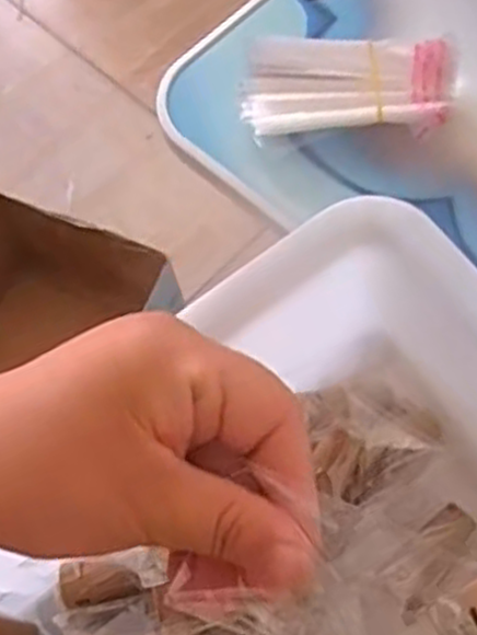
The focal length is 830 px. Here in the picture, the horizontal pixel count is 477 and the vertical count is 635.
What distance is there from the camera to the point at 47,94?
119.7 centimetres

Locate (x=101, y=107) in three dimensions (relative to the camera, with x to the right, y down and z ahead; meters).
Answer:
(-0.188, -0.285, 1.183)

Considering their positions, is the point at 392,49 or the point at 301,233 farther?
the point at 392,49

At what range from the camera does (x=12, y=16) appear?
122.9cm

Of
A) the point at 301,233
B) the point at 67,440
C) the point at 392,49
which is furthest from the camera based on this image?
the point at 392,49

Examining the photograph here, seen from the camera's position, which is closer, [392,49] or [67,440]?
[67,440]

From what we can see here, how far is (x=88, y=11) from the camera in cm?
124.2

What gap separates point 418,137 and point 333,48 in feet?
0.207

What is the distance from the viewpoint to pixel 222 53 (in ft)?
1.533

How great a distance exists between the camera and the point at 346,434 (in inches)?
13.34

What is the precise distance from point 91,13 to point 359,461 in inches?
41.50

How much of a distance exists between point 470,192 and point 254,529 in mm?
251

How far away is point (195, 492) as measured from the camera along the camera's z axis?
0.231 m

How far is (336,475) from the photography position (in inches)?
13.42

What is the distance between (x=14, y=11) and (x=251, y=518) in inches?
45.66

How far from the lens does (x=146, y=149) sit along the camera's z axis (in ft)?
3.697

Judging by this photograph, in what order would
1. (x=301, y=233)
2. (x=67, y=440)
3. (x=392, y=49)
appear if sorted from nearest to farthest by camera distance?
1. (x=67, y=440)
2. (x=301, y=233)
3. (x=392, y=49)

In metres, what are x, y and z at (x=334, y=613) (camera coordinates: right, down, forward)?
(0.043, 0.134, 0.367)

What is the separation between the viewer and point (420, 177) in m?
0.422

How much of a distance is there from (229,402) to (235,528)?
0.116ft

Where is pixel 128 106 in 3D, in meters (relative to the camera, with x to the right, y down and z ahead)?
(-0.149, -0.286, 1.177)
